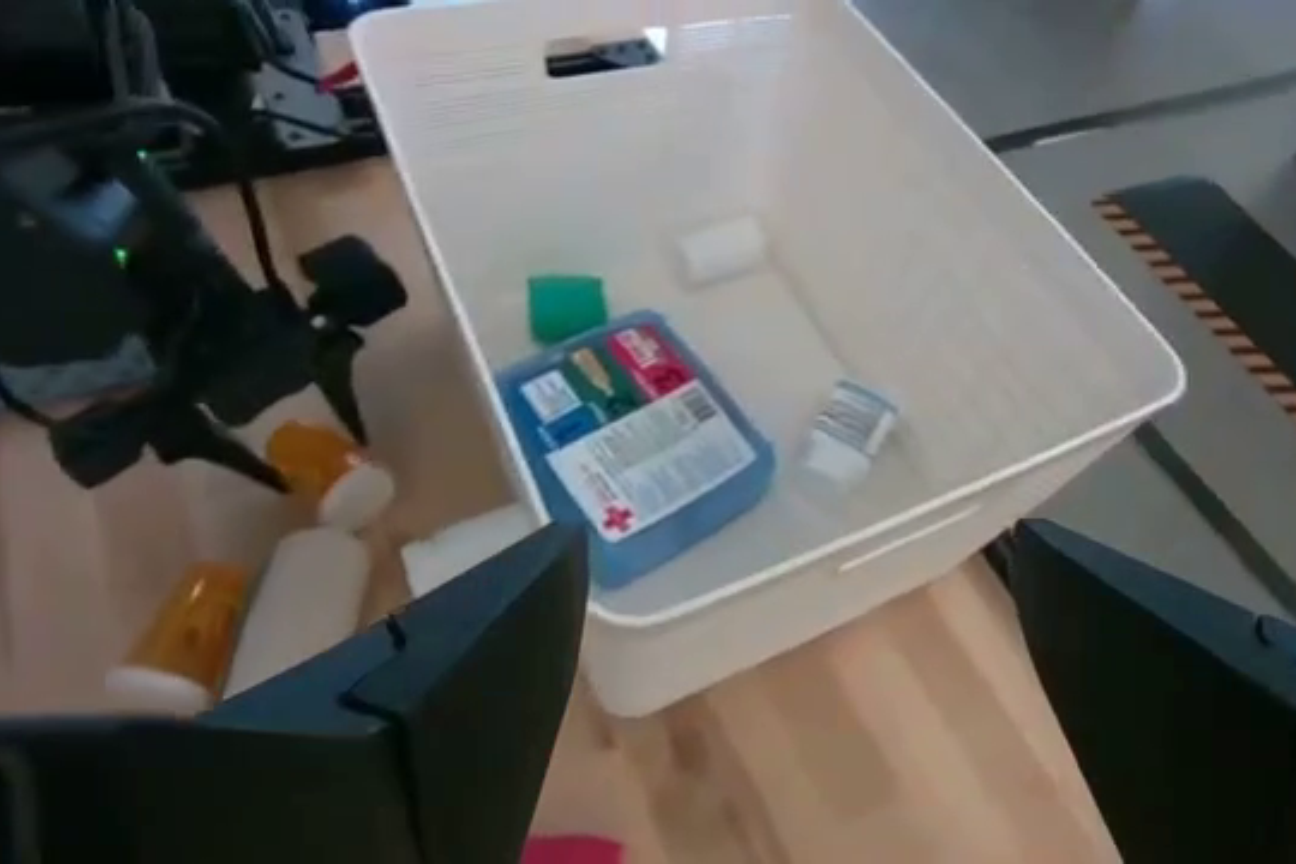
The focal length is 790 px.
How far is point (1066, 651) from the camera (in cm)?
9.3
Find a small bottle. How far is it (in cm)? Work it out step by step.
Position in the image: (166, 680)
Opposite edges: (156, 619), (225, 672)
Size in the image = sqrt((225 - 156)**2 + (672 - 619)**2) = 87 px
Physical size ~ 4.4 cm
Distance from the camera = focal length * physical size / size in the image = 790 * 4.4 / 87 = 40.0 cm
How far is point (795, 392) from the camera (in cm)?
56.5
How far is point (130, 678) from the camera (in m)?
0.378
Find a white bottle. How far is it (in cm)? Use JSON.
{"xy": [306, 608], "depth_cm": 40.5}
